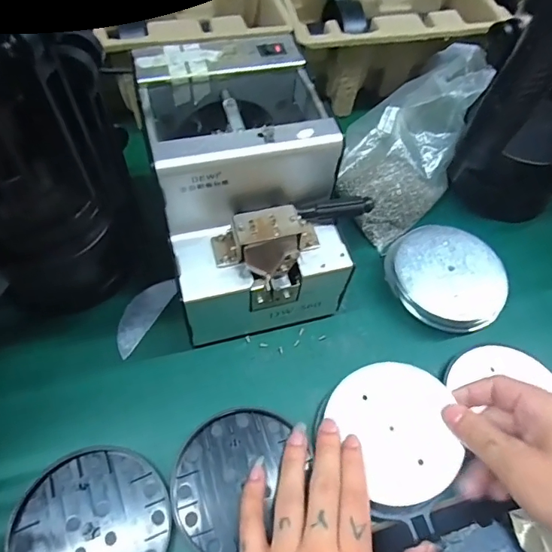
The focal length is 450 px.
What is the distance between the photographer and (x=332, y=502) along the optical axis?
28.0cm

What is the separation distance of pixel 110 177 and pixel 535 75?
283 mm

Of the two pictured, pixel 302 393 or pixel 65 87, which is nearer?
pixel 65 87

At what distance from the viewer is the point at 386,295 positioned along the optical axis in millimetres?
402

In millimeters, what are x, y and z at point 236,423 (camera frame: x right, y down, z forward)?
(-29, 110, 335)

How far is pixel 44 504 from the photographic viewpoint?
29.9cm

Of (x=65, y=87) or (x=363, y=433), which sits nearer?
(x=65, y=87)

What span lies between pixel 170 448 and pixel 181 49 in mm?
290

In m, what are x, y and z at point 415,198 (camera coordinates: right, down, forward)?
(0.137, -0.076, 0.445)

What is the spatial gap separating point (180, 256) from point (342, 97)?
0.311m

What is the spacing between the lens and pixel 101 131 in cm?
25.1

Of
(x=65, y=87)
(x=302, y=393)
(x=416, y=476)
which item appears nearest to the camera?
(x=65, y=87)

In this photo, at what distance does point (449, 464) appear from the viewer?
297mm

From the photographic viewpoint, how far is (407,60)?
1.668 feet

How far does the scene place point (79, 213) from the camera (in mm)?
288

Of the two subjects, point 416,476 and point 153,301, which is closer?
point 416,476

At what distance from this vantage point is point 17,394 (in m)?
0.340

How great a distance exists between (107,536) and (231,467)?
0.088 meters

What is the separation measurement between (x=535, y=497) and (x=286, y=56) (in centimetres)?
32.8

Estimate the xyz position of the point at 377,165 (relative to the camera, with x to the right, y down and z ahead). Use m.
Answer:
(0.102, -0.110, 0.450)

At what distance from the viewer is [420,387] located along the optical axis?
323 millimetres

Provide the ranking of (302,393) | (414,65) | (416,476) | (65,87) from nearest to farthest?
(65,87) < (416,476) < (302,393) < (414,65)
